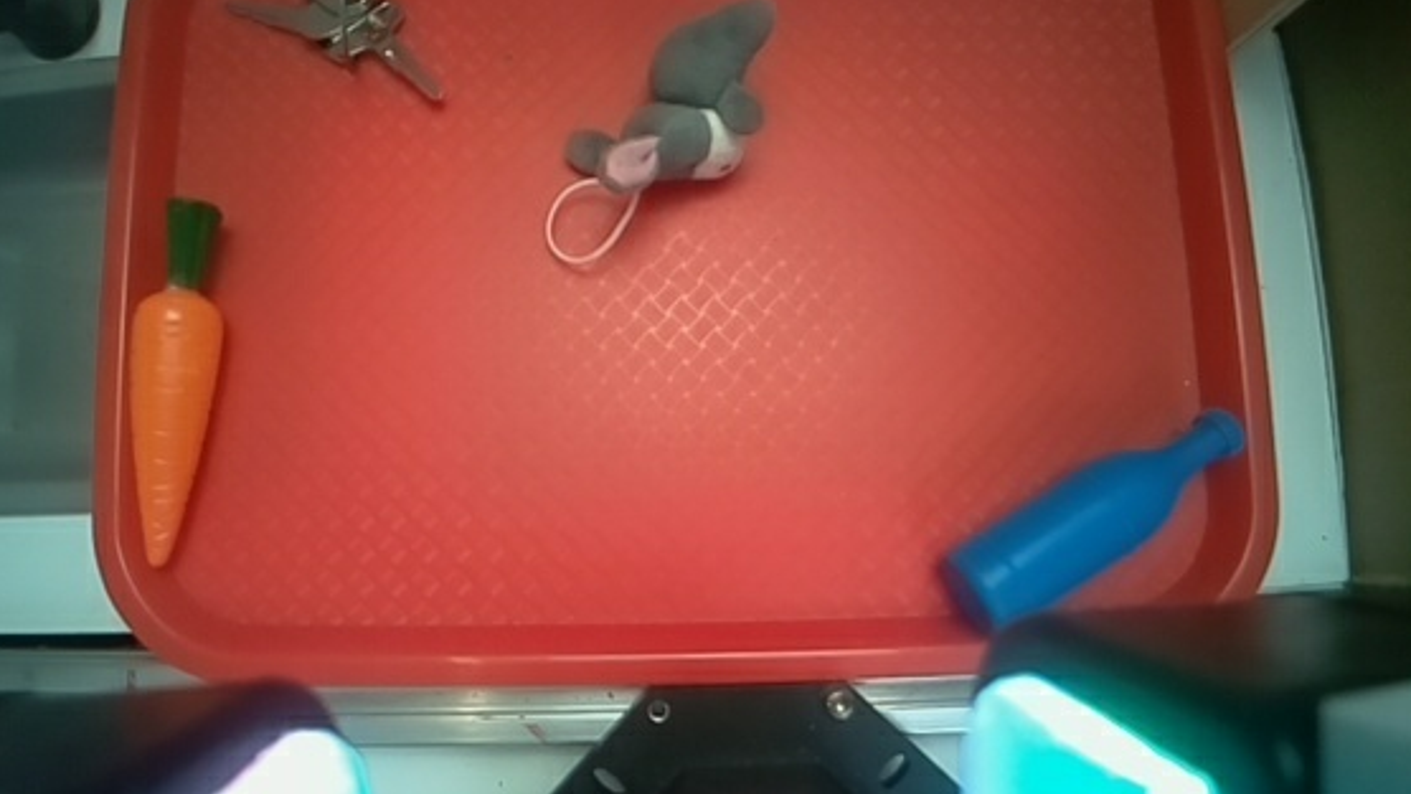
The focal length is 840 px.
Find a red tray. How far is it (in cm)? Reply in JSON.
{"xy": [666, 648], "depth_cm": 28.6}
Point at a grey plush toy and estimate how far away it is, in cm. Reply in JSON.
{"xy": [691, 102], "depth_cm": 29.6}
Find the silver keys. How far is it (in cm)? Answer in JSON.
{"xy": [338, 13], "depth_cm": 31.2}
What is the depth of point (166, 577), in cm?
29.3
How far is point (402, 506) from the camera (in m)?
0.300
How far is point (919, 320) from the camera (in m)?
0.310
